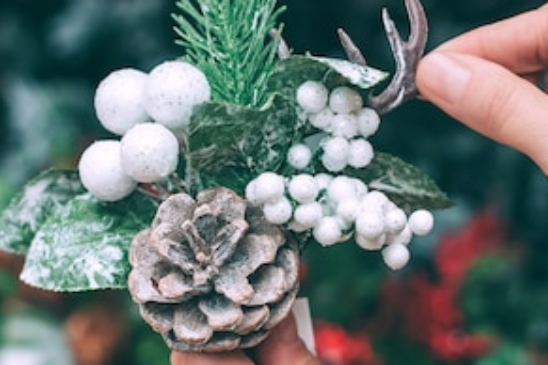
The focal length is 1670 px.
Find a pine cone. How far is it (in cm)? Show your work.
Pixel: (213, 273)
Edge pixels: (130, 253), (296, 292)
Span in pixels = sqrt((296 - 130)**2 + (292 - 253)**2) = 171 px
Physical span ~ 5.4 cm
Distance = focal length * physical span / span in pixels = 1670 * 5.4 / 171 = 52.7 cm
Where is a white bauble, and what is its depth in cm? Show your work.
Pixel: (176, 93)
Edge pixels: (157, 121), (191, 64)
Span in pixels = sqrt((191 - 157)**2 + (121 - 64)**2) = 66 px
Physical span ~ 2.1 cm
Distance = focal length * physical span / span in pixels = 1670 * 2.1 / 66 = 53.1 cm
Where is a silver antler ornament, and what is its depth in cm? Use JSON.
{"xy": [400, 51], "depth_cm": 55.9}
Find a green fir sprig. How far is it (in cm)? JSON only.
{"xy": [230, 27], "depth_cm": 53.7}
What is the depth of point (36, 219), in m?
0.576
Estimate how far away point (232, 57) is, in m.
0.539
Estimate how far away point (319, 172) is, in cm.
55.5
